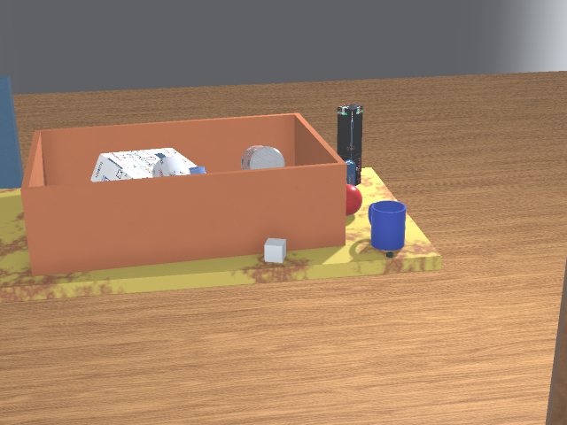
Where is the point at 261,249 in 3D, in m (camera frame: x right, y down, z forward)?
(-0.042, 0.071, 1.588)

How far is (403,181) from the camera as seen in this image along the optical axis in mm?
4191

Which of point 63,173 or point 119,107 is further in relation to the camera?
point 119,107

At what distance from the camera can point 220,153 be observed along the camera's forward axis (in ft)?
6.255

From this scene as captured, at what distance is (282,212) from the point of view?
1.569 m

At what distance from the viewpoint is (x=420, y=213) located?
3.778m

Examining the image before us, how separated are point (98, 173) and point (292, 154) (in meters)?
0.493

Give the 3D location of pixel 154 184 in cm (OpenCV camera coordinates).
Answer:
(-23.6, -5.1, 149.4)

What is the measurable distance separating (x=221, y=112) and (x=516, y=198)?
2.298m

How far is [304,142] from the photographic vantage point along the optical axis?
72.37 inches

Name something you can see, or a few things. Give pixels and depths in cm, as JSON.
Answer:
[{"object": "mug", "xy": [387, 225], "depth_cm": 158.0}, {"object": "cube", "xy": [275, 250], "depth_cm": 154.4}]

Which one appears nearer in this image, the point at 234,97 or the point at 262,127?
the point at 262,127

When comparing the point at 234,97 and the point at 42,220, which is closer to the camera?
the point at 42,220

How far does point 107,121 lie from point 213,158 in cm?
361.7

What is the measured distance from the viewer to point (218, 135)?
1.890 meters

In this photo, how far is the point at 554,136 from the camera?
16.142ft

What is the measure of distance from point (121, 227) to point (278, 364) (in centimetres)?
120.7

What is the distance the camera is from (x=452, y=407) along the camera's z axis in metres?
2.365
